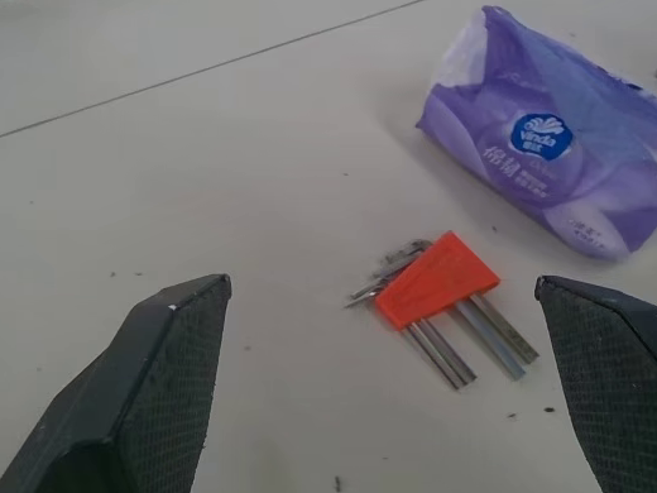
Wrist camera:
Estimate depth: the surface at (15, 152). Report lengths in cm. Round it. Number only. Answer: 21
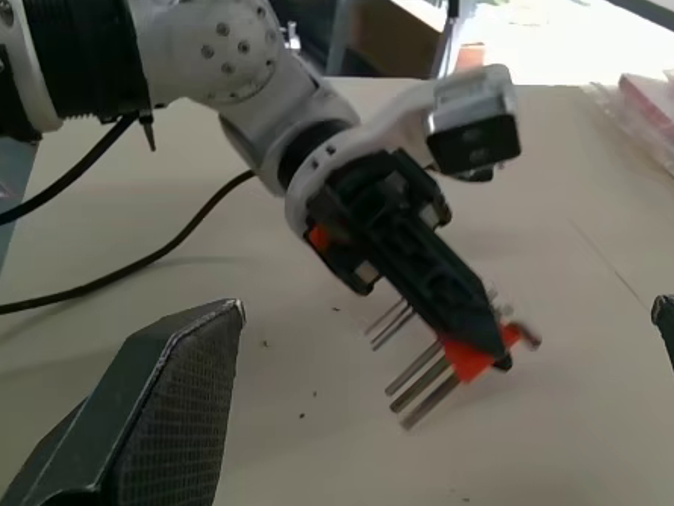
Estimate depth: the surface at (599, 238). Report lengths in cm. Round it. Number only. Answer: 45
